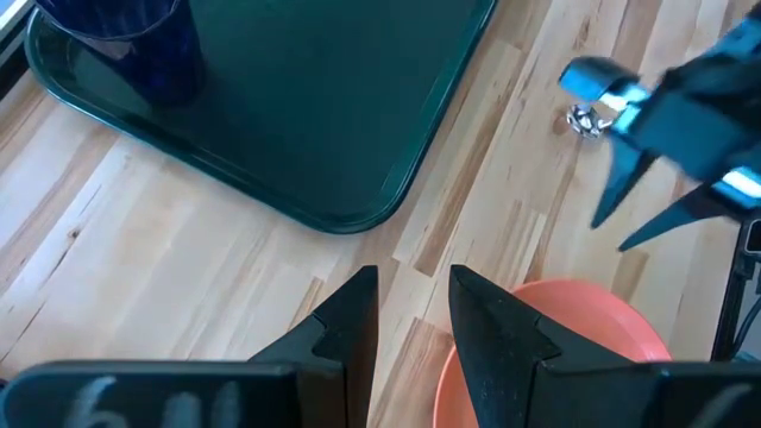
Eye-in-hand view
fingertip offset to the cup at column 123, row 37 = 17.5 cm to the left, 8.0 cm up, 16.8 cm forward.
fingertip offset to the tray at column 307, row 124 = 8.5 cm to the left, 1.3 cm up, 28.5 cm forward.
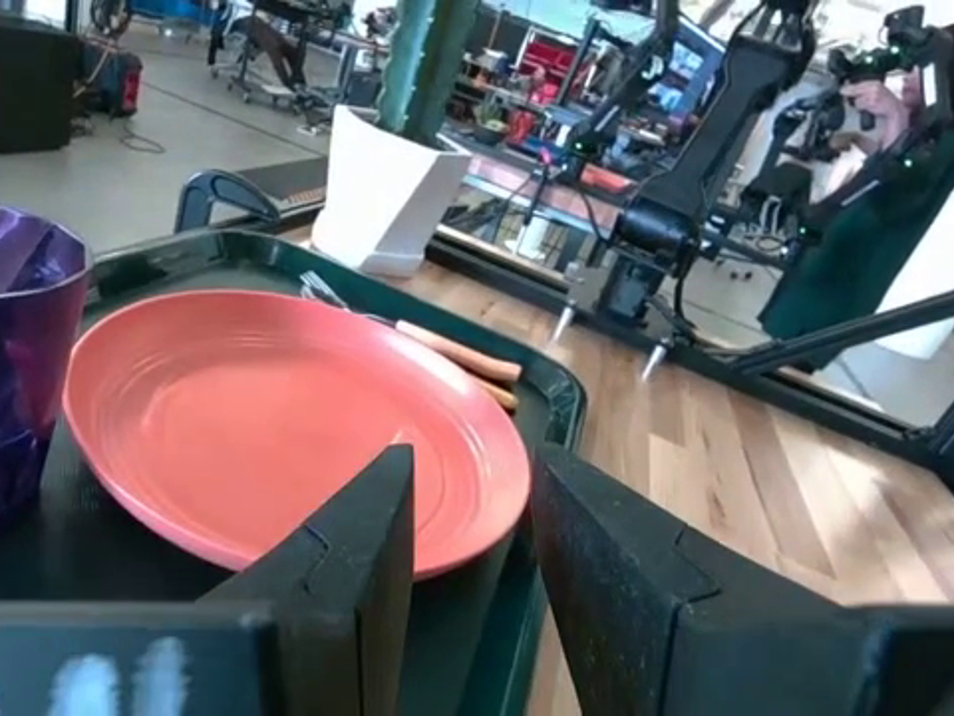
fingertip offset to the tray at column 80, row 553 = 15.2 cm to the left, 10.9 cm down, 12.4 cm forward.
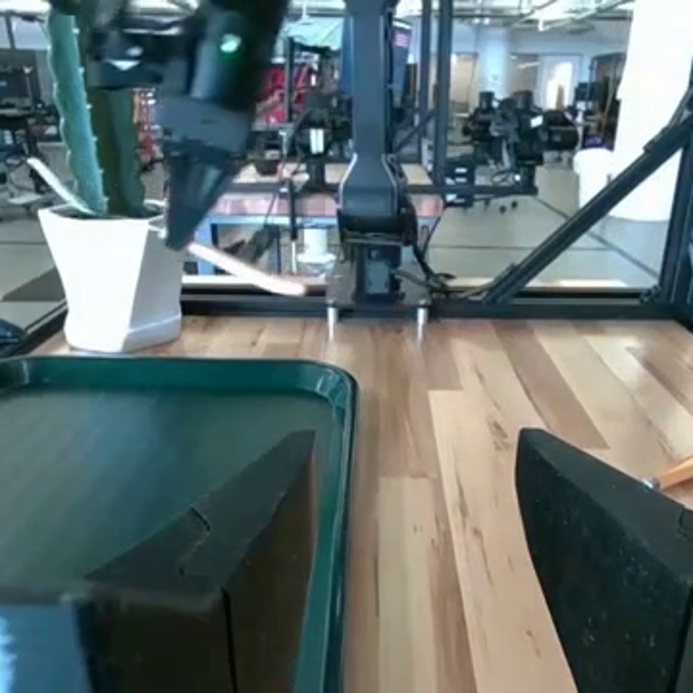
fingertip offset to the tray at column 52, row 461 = 24.1 cm to the left, 17.4 cm down, 30.1 cm forward.
